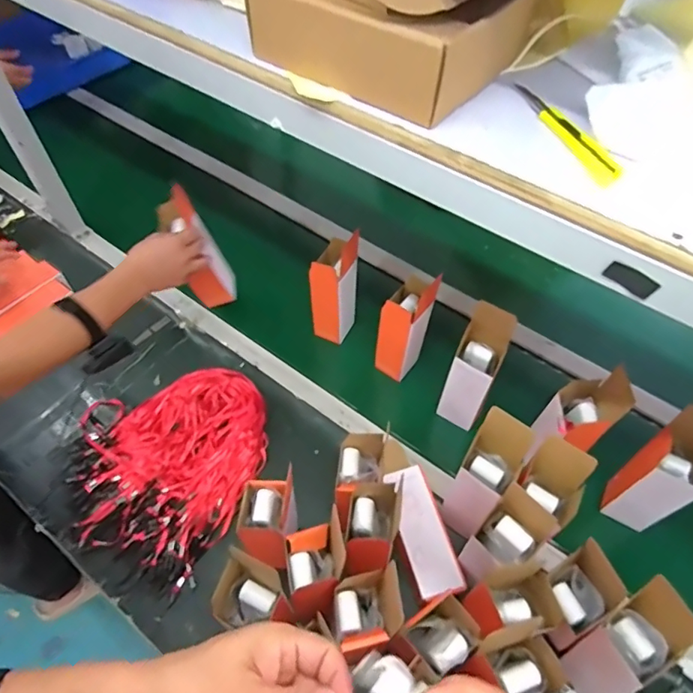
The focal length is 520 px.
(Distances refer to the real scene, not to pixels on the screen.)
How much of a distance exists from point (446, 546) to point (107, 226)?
4.945 feet

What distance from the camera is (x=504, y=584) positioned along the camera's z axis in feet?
1.909

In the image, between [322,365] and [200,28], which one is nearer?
[200,28]

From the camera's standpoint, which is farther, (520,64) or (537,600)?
(537,600)

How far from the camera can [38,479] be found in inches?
32.08

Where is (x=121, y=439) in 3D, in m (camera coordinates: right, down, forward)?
(-0.367, 0.151, 0.847)

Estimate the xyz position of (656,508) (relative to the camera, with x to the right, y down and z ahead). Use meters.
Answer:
(0.430, 0.225, 0.719)

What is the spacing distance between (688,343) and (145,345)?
108.6cm

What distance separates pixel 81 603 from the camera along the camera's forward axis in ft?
4.538

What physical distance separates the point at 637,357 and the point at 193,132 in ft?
5.330

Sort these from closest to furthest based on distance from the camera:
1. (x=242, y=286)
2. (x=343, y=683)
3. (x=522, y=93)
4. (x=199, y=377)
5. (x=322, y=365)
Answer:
(x=343, y=683)
(x=522, y=93)
(x=199, y=377)
(x=322, y=365)
(x=242, y=286)

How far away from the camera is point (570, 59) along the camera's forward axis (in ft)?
1.691

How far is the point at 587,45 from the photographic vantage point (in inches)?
19.99

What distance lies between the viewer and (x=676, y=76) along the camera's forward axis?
0.418 m

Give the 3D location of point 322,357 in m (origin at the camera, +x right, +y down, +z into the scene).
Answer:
(-0.052, 0.024, 1.139)

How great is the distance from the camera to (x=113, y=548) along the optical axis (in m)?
0.758

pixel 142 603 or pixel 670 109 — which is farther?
pixel 142 603

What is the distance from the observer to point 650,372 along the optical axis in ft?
3.650

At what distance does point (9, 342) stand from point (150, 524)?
324 millimetres

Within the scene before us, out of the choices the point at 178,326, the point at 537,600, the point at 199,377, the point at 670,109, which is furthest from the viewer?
the point at 178,326

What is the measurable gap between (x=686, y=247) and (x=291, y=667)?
1.291 feet

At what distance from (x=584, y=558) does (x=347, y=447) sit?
30.3 centimetres

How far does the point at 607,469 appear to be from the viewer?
85.4 cm
